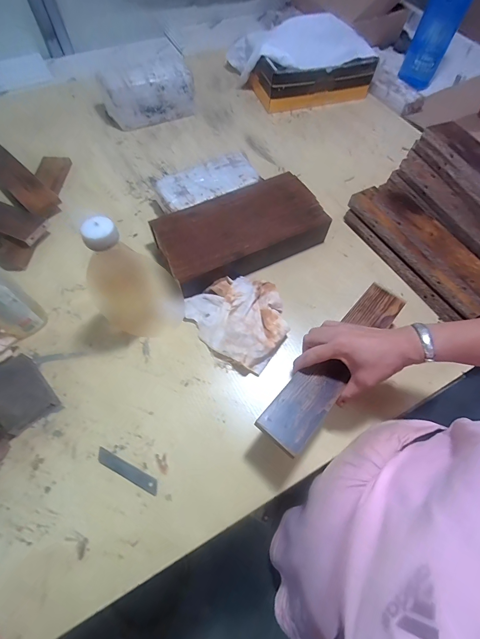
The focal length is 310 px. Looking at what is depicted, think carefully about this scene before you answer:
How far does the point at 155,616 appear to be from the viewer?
1.04 metres

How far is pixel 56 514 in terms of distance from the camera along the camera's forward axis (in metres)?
0.40

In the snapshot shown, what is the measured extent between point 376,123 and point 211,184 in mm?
595

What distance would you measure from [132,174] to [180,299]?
0.38 metres

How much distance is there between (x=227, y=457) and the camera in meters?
0.43

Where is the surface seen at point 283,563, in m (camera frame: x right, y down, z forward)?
(0.060, 0.334, 0.418)

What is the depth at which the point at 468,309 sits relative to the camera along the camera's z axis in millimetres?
494

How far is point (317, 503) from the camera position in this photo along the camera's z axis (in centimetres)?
37.4

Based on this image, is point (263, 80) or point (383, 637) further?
point (263, 80)

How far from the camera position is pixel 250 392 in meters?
0.48

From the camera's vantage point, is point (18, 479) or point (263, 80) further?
point (263, 80)

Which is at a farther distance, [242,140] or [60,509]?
[242,140]

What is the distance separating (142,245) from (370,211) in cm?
45.3

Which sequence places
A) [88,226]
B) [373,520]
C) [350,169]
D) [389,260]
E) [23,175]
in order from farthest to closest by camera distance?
[350,169] > [23,175] > [389,260] > [88,226] > [373,520]

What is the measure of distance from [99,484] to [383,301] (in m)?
0.50

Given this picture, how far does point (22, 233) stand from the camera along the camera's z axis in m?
0.58

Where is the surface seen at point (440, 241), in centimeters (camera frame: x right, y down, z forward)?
(34.9, -13.6, 53.0)

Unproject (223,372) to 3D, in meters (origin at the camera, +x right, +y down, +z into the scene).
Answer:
(-0.027, 0.086, 0.492)

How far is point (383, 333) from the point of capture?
0.39 metres

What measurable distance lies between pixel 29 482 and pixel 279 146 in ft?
2.83

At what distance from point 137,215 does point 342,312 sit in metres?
0.47

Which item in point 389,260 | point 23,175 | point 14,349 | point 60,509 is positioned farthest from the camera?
point 23,175

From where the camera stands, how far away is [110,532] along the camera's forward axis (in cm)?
38.9
